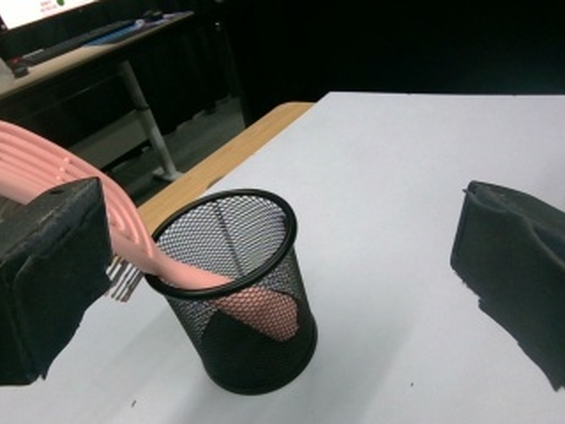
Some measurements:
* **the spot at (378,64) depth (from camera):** 120 cm
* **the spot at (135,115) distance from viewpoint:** 174 cm
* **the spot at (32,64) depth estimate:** 121 cm
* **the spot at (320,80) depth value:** 139 cm
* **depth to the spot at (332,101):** 59 cm
